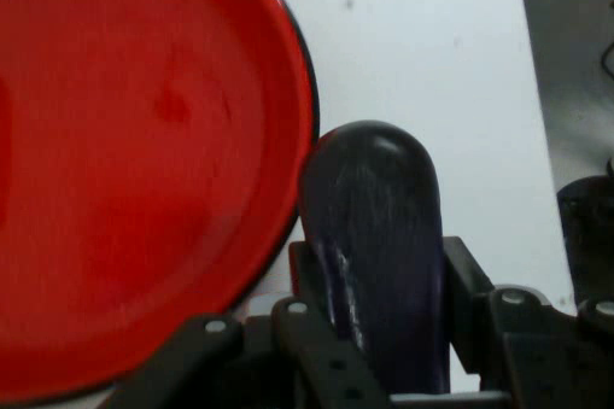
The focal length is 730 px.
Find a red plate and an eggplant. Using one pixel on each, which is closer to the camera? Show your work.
Red plate: at (117, 149), depth ≈ 32.4 cm
Eggplant: at (375, 246), depth ≈ 18.2 cm
Compare the depths: 18.2 < 32.4
Closer: eggplant
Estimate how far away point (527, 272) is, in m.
0.310
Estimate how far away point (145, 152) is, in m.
0.324
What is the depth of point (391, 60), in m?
0.344
